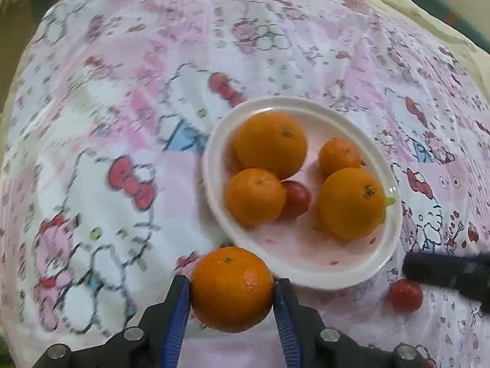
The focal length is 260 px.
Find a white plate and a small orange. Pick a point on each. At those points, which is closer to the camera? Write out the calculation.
White plate: pixel (297, 249), depth ≈ 21.7 cm
Small orange: pixel (232, 284), depth ≈ 11.1 cm
Compare the depths: 11.1 < 21.7
Answer: small orange
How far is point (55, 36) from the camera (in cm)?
22.0
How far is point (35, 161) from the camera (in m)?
0.19
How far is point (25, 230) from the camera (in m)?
0.17
